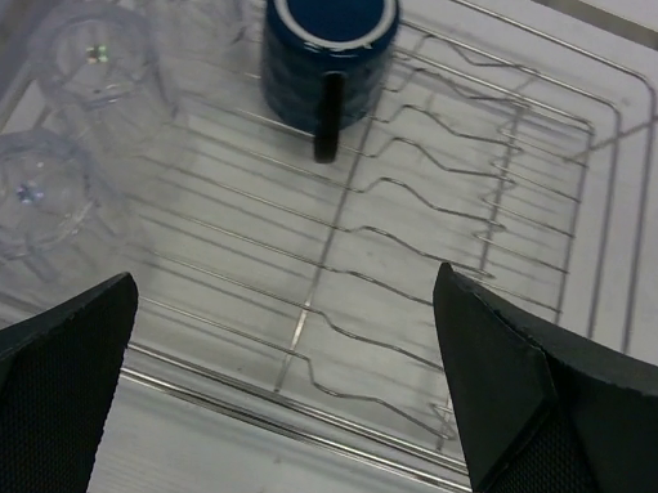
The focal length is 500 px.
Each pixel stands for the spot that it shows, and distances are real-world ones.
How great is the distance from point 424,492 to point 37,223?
28.0 cm

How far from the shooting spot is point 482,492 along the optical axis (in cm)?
11.5

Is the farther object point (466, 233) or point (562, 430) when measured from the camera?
point (466, 233)

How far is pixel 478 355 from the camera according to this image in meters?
0.114

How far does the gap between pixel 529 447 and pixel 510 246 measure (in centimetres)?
32.0

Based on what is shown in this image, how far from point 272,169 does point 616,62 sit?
1.100ft

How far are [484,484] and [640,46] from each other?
49.8 cm

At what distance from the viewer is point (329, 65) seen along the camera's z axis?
28.3cm

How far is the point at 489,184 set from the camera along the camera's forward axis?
1.317 ft

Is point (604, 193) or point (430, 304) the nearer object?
point (430, 304)

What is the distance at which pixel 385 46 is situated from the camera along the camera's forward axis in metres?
0.291

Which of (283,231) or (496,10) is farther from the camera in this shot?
(496,10)

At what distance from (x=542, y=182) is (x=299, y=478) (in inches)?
11.42

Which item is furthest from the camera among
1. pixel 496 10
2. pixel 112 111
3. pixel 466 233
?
pixel 496 10

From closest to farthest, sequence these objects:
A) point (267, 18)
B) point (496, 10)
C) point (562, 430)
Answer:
point (562, 430)
point (267, 18)
point (496, 10)

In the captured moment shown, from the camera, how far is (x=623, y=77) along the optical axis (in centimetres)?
45.5

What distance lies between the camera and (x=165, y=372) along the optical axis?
0.325 m

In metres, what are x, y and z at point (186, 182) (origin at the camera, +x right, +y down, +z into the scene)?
(-0.105, -0.047, 0.363)

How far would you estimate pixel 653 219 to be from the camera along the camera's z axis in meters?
0.417

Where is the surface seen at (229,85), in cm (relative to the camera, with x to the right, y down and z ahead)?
(-7.7, -12.6, 38.4)

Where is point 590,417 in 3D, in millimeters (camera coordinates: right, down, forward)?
(35, 23, 68)

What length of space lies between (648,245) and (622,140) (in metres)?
0.093

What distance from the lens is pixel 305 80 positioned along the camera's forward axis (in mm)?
297
